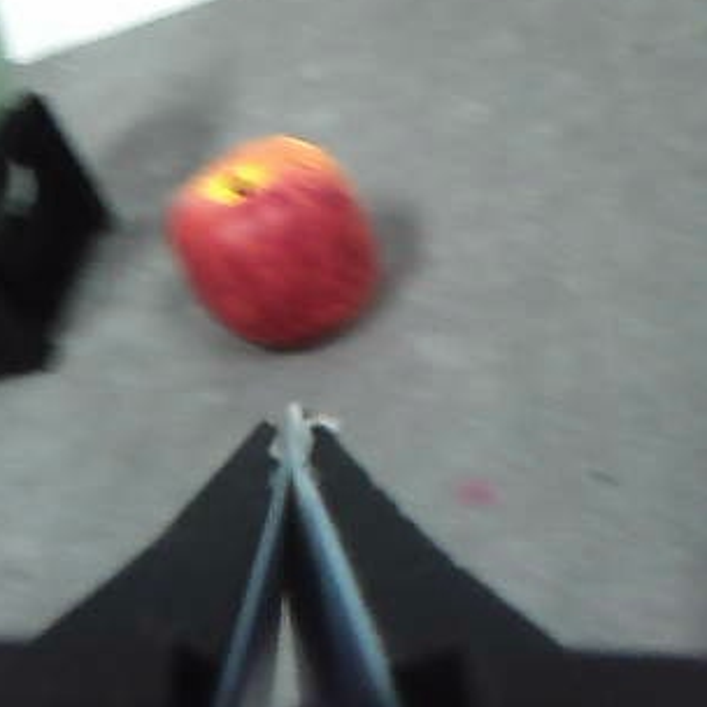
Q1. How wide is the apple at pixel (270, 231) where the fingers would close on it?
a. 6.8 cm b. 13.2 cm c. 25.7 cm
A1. a

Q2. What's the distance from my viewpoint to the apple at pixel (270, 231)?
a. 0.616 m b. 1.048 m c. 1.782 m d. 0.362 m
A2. d

